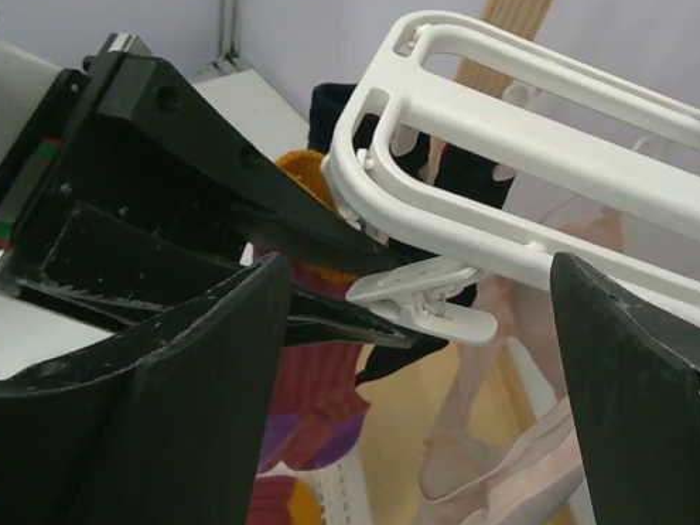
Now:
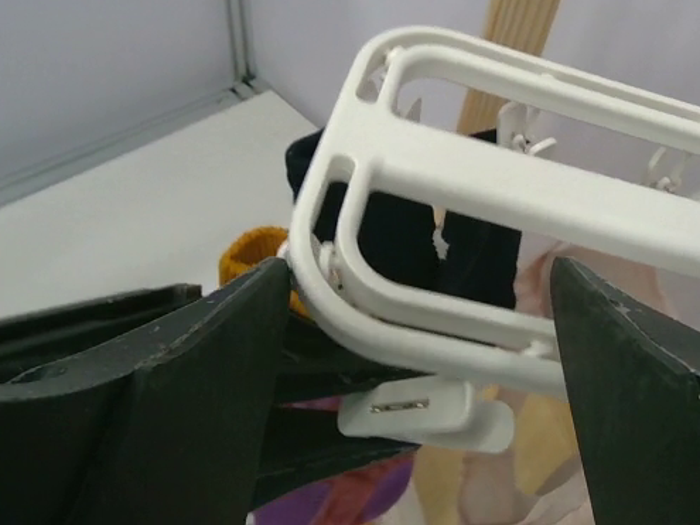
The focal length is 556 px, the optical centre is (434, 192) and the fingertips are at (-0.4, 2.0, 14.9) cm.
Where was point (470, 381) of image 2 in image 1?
[468, 267]
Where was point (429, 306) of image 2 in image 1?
[446, 200]
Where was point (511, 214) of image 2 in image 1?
[515, 155]
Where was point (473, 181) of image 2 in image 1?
[487, 126]
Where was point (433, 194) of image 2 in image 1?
[450, 131]
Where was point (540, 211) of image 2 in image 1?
[541, 156]
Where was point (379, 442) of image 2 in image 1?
[379, 318]
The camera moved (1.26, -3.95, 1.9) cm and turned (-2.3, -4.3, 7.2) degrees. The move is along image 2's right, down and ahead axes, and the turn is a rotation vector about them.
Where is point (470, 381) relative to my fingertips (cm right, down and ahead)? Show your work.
Same point in image 1: (468, 267)
Lens distortion: small
Corrected for the turn = (468, 267) rotated by (2.3, 4.3, -7.2) degrees = (518, 237)
Parallax in y = 237 - 381 = -144 px
Pixels from centre = 237 - 192 = 45 px
Depth = (focal length * move down - pixels from centre * move ahead) / parallax = (556 * (-3.95) - 45 * 1.9) / (-144) = (-2196.2 - 85.5) / (-144) = -2281.7 / (-144) = 15.8 cm
Right of the camera = (x - centre x) * depth / focal length = (470 - 434) * 15.8 / 556 = 1.0 cm
Down from the camera = (y - centre y) * depth / focal length = (381 - 192) * 15.8 / 556 = 5.4 cm
Offset = (right, down, depth) - fingertips = (1.0, 5.4, 15.8) - (-0.4, 2.0, 14.9) = (1.4, 3.4, 0.9) cm
Is that point where the fingertips would close? no
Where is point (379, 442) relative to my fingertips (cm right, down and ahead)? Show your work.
Same point in image 1: (379, 318)
Lens distortion: small
Corrected for the turn = (379, 318) rotated by (2.3, 4.3, -7.2) degrees = (436, 298)
Parallax in y = 298 - 442 = -144 px
Pixels from centre = 298 - 192 = 106 px
Depth = (focal length * move down - pixels from centre * move ahead) / parallax = (556 * (-3.95) - 106 * 1.9) / (-144) = (-2196.2 - 201.4) / (-144) = -2397.6 / (-144) = 16.6 cm
Right of the camera = (x - centre x) * depth / focal length = (379 - 434) * 16.6 / 556 = -1.6 cm
Down from the camera = (y - centre y) * depth / focal length = (442 - 192) * 16.6 / 556 = 7.5 cm
Offset = (right, down, depth) - fingertips = (-1.6, 7.5, 16.6) - (-0.4, 2.0, 14.9) = (-1.2, 5.5, 1.7) cm
Is that point where the fingertips would close? no
